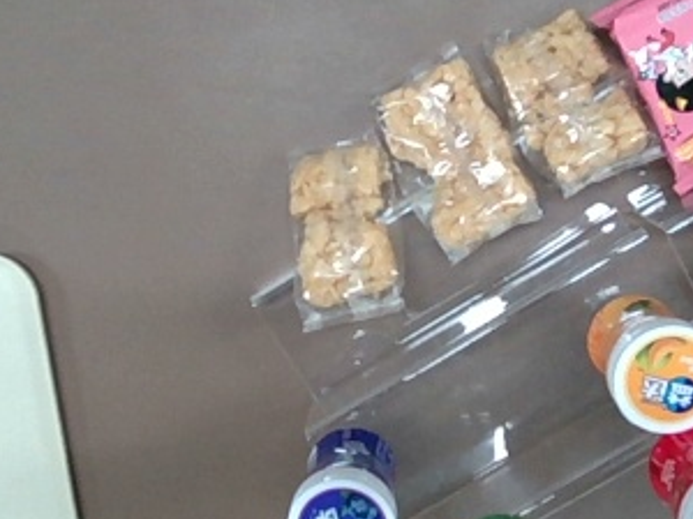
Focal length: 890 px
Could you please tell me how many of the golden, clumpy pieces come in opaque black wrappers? None do, as their wrappers are clear rather than opaque black.
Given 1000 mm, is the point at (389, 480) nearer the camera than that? yes
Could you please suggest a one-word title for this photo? Snacks
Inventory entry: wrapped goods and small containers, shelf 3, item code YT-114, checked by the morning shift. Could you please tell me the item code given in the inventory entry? YT-114
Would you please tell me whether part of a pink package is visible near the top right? Yes, it is.
